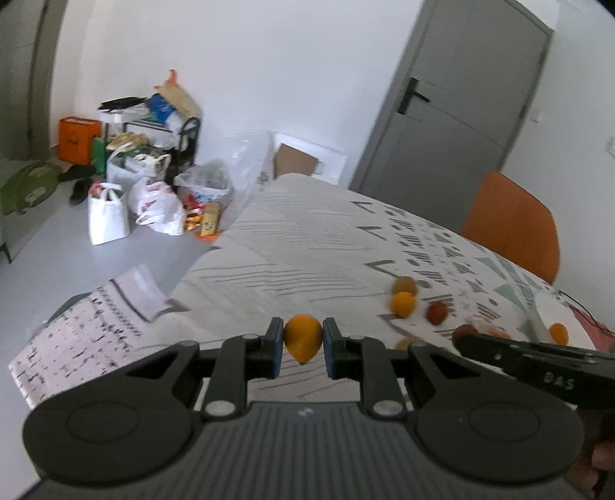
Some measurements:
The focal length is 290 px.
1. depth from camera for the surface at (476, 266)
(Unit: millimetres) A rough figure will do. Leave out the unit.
425
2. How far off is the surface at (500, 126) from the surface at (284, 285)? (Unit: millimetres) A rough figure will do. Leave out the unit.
1874
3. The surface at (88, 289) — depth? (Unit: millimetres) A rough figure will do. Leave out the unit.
965
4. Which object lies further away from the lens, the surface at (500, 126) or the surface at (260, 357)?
surface at (500, 126)
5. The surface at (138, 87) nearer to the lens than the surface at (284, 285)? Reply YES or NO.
NO
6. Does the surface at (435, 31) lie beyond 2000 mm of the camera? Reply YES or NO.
NO
